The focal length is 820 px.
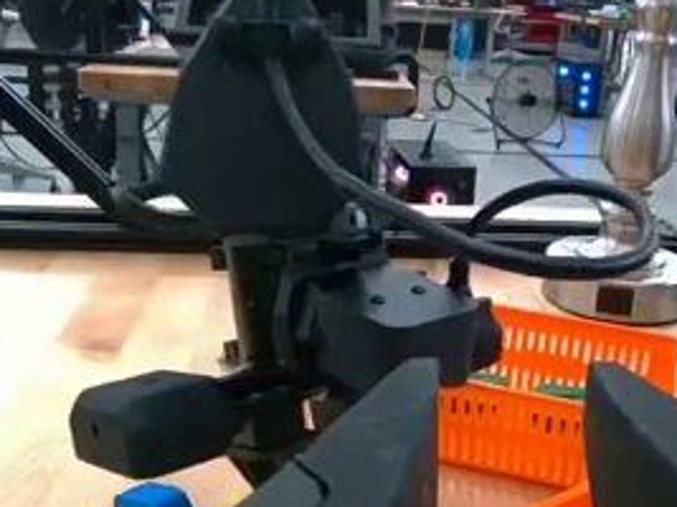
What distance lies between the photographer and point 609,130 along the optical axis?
24.93 inches

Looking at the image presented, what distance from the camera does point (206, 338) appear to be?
584 mm

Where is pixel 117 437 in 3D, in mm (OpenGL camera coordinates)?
(-71, -60, -280)

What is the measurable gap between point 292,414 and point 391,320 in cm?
6.3

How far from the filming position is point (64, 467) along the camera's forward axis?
434 millimetres

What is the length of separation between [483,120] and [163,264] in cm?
377.9

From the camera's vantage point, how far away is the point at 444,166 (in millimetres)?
2811

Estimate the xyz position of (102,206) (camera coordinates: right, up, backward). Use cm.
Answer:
(-20.5, 4.1, -75.9)

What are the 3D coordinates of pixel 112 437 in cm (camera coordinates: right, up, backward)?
(-7.3, -6.1, -28.3)

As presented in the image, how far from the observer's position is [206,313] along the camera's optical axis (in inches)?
24.73

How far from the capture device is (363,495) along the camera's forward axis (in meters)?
0.07

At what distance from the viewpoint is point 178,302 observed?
643mm

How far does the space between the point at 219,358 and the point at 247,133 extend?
310 millimetres

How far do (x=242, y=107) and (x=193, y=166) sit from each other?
0.075ft

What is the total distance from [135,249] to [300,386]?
0.48 metres

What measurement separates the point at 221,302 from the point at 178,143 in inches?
15.67

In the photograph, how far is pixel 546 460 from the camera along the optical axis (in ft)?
1.36

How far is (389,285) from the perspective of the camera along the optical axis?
303mm
